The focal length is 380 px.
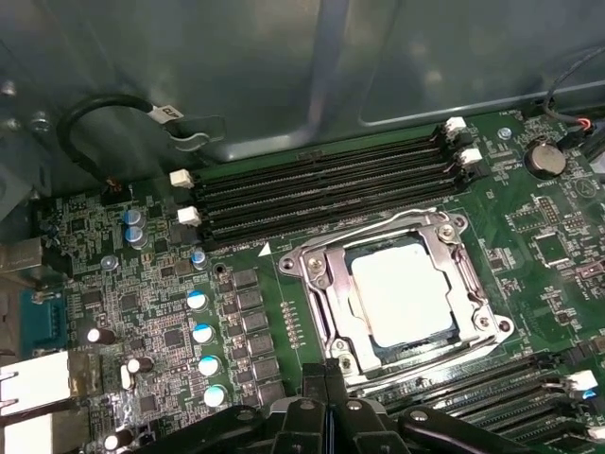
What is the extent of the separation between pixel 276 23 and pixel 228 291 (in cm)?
11.4

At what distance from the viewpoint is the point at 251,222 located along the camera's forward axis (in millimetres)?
190

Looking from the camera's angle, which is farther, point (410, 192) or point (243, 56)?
point (410, 192)

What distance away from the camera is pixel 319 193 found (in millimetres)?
195

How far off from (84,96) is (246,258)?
9.5 cm

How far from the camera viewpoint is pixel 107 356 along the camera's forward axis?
0.162 meters

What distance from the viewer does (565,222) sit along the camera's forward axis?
20.5cm

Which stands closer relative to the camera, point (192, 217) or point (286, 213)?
point (192, 217)

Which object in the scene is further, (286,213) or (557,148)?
(557,148)

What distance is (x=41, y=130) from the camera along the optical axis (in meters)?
0.142

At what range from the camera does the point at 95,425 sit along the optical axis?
153 millimetres

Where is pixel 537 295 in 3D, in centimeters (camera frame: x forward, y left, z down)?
(18.9, -12.0, 3.3)

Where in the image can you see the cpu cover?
(321, 283)

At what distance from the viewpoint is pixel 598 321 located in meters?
0.187

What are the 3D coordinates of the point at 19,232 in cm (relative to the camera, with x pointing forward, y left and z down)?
(16.6, 12.6, 0.1)

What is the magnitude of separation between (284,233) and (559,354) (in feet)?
0.450

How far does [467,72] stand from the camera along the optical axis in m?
0.188

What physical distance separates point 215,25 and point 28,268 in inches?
4.70
